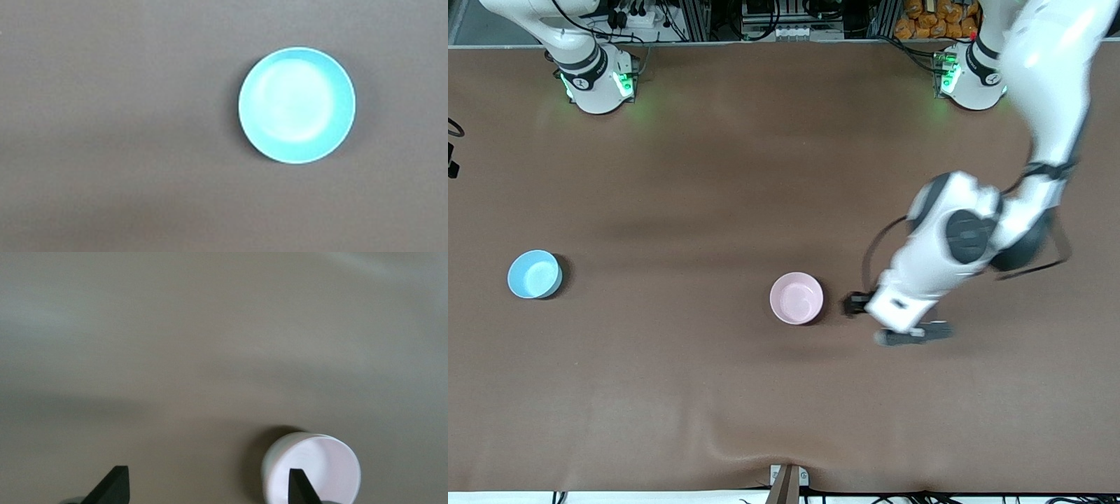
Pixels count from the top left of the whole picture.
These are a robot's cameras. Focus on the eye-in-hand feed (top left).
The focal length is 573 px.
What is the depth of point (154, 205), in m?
0.655
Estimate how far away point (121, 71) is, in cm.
63.0
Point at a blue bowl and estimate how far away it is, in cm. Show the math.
Position in the image: (296, 106)
Edge pixels: (238, 106), (355, 106)
Apparent size = 355 - 238 = 117 px
Actual size ≈ 12.6 cm
Distance from the camera = focal length · actual size / apparent size = 573 · 12.6 / 117 = 61.7 cm
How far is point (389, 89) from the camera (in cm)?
63.2
